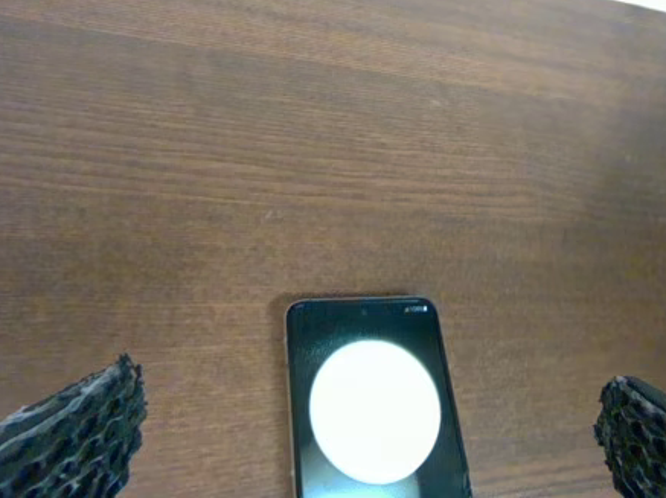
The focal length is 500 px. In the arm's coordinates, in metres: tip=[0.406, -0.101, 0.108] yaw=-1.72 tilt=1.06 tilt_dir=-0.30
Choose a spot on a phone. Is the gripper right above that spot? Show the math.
Phone: pixel (375, 431)
Going straight down, the gripper lands at: (299, 471)
Offset right in the picture ≈ 0.029 m
Offset up in the picture ≈ 0.015 m
Picture right, in the arm's axes = (cos(yaw), sin(yaw)) = (cos(-1.72), sin(-1.72)) = (-0.149, -0.989)
Picture up, in the arm's axes = (-sin(yaw), cos(yaw)) = (0.989, -0.149)
Move = offset right * picture right + offset up * picture up = 0.029 * (-0.149, -0.989) + 0.015 * (0.989, -0.149) = (0.011, -0.031) m
New position = tip + move = (0.406, -0.101) + (0.011, -0.031) = (0.417, -0.132) m
Distance to move = sqrt(0.011^2 + (-0.031)^2) = 0.033 m
Lined up (within 0.02 m)? 0.033 >= 0.02, so no
